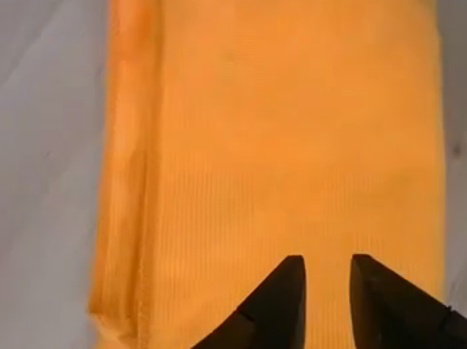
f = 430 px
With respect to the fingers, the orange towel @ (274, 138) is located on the left.
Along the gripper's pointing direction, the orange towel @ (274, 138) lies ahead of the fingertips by 4.3 in.
